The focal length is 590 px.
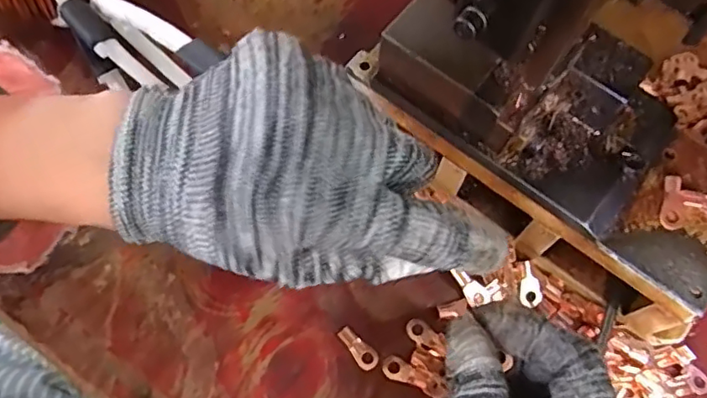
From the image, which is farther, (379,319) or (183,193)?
(379,319)

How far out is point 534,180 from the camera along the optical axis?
0.916ft

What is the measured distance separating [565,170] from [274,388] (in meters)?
0.18

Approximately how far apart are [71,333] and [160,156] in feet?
0.53

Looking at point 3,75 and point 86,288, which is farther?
point 86,288

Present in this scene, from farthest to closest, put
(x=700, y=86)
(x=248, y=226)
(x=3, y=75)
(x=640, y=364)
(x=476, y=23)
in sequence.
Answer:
(x=700, y=86) → (x=640, y=364) → (x=3, y=75) → (x=476, y=23) → (x=248, y=226)

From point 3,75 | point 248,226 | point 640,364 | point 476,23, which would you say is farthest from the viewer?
point 640,364

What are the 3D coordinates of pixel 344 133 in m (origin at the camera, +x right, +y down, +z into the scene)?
(-0.003, -0.021, 0.191)

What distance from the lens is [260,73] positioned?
0.20 meters

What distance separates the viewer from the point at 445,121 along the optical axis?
0.950 ft

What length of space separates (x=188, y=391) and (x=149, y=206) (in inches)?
5.42

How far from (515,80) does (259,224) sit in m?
0.14

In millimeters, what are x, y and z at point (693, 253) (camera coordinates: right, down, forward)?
(160, 26, 278)

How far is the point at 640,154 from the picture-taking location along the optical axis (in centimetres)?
28.8

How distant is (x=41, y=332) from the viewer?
1.024 feet

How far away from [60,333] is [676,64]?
39.5cm

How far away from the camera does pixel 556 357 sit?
223 mm

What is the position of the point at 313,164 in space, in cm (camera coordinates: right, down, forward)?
(-1.2, -1.0, 18.1)

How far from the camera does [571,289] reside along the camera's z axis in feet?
1.08

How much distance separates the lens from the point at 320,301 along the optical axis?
330 mm

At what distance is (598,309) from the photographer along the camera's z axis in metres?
0.32

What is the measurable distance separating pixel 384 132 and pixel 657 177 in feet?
0.56

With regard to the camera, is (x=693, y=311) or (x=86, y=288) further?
(x=86, y=288)
